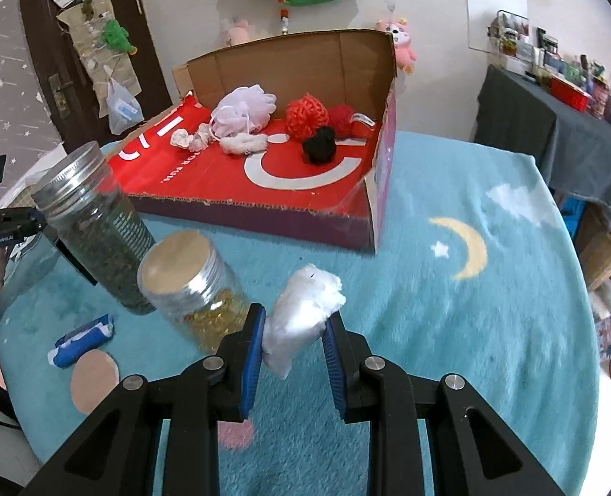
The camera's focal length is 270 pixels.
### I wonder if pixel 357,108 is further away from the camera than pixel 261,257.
Yes

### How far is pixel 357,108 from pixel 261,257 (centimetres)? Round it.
Around 28cm, point to point.

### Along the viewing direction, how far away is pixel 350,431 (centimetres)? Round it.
Maybe 11cm.

